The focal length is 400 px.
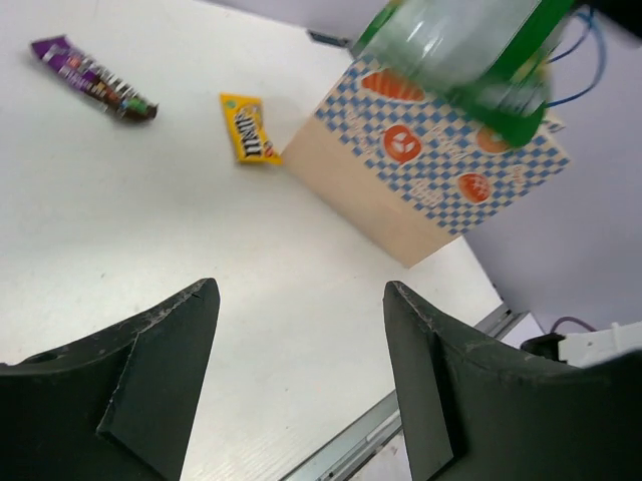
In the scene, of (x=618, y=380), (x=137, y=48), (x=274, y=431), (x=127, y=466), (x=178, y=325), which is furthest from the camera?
(x=137, y=48)

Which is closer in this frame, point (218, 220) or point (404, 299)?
point (404, 299)

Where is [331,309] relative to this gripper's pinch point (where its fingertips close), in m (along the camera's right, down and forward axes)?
(0.029, 0.068, 0.365)

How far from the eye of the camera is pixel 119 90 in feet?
1.501

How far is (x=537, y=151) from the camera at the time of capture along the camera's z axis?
1.499ft

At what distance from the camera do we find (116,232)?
0.399m

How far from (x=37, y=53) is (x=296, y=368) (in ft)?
1.451

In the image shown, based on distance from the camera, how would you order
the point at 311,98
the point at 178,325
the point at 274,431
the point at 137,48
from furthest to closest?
the point at 311,98, the point at 137,48, the point at 274,431, the point at 178,325

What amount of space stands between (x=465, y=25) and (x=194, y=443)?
1.220 feet

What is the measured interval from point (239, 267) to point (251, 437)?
183 millimetres

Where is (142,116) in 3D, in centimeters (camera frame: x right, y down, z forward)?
(-20.3, -15.2, 46.7)

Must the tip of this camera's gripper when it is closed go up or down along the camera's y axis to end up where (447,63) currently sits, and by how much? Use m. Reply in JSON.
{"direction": "up", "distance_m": 0.108}

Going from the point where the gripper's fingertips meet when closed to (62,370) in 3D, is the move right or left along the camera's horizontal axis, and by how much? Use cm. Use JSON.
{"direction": "left", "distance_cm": 3.5}

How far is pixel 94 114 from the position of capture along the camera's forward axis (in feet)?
1.469

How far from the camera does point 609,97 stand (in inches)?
25.81

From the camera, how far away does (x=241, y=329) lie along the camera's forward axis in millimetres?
428

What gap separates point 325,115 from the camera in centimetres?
51.1

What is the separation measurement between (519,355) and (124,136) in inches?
19.04

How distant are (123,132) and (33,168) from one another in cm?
10.9

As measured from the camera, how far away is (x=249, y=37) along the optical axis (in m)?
0.705

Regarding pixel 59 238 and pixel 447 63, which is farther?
pixel 59 238

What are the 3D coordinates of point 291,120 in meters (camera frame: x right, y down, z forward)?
(-0.037, -0.207, 0.659)

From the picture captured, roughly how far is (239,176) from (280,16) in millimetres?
456

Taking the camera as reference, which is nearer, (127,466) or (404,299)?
(127,466)

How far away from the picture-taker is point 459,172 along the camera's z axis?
1.637ft

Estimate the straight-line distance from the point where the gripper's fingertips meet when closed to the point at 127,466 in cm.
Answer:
8.1

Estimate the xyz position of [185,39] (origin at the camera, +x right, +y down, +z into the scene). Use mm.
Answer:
(-198, -315, 601)
